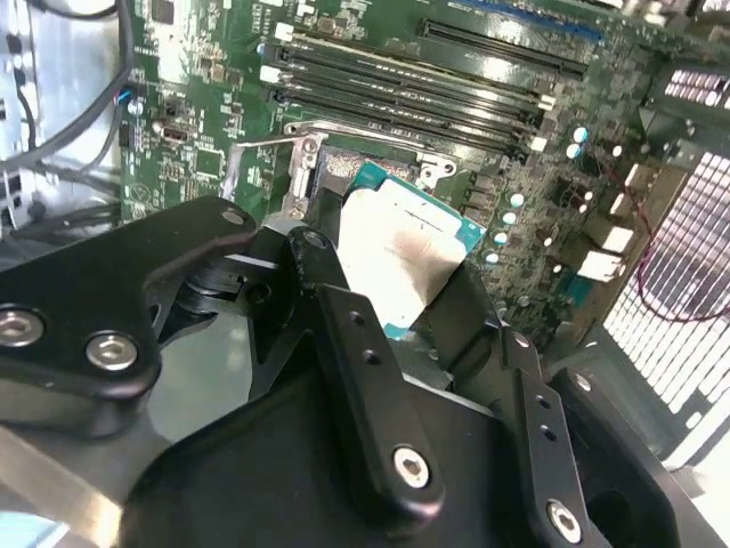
Q: i need the depth for point 120,320
A. 68 mm
B. 114 mm
C. 191 mm
D. 321 mm
A: A
Q: Tell me the distance between the camera and point 277,171.
A. 384 mm
B. 271 mm
A: B
Q: Now find how far point 201,35 is from point 525,159.
A. 187 mm
B. 680 mm
C. 98 mm
D. 357 mm
A: A
Q: Is the camera more than 140 mm away from point 525,159?
A. Yes
B. No
A: A
Q: From the camera's point of view, is point 726,119 or point 185,80 farther away?
A. point 726,119
B. point 185,80
A: B
Q: What's the distance from my viewpoint to point 201,35?
A. 125 mm
B. 236 mm
A: B
